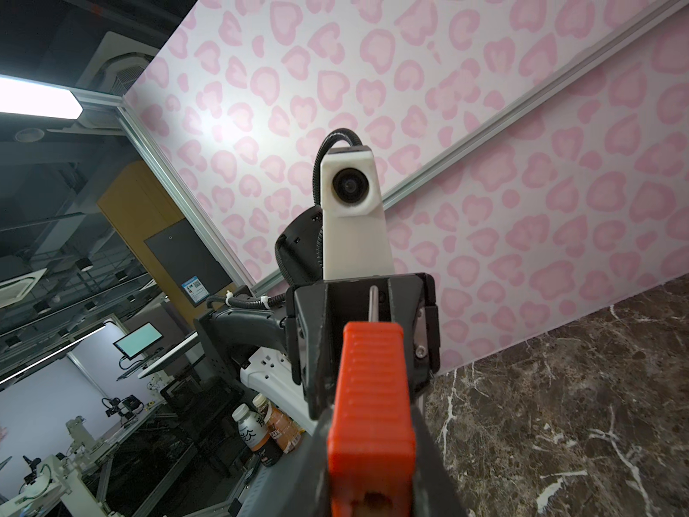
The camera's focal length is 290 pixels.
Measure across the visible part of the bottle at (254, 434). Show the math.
Real span ≈ 16.8 cm
Edges: (236, 408), (274, 463)
Apparent span = √((274 - 236)² + (463 - 408)²) = 67 px
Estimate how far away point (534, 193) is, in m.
0.58
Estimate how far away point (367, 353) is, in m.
0.09
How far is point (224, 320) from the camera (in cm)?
41.6
